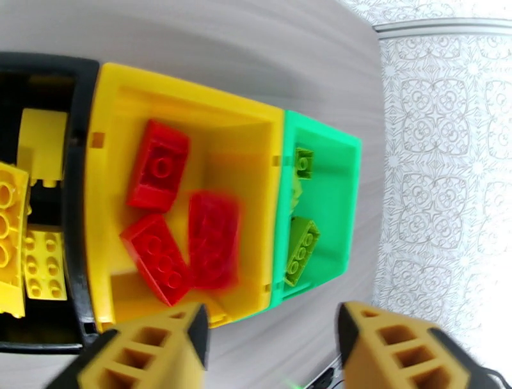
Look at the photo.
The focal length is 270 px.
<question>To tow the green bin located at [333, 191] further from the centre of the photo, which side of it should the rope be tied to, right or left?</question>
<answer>right</answer>
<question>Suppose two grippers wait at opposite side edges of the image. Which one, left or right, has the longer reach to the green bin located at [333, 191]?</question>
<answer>left</answer>
